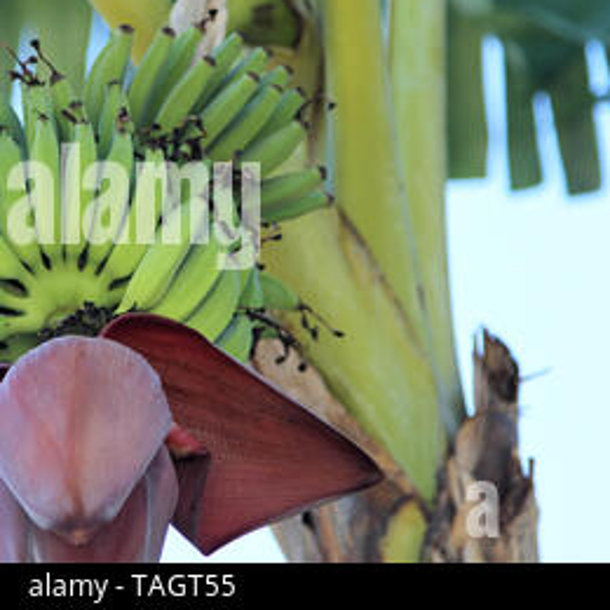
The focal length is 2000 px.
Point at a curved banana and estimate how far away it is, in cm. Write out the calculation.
Location: (45, 188)
Edge pixels: (41, 116), (50, 266)
Span in the image = sqrt((50 - 41)^2 + (266 - 116)^2) = 150 px
True span ≈ 12.0 cm
Distance = focal length * true span / span in the image = 2000 * 12.0 / 150 = 160.0 cm
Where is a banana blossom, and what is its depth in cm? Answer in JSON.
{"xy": [123, 453], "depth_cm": 134.4}
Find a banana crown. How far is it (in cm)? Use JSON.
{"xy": [95, 205], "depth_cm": 159.8}
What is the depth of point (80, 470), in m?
1.33
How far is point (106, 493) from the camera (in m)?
1.32
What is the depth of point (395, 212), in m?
2.09
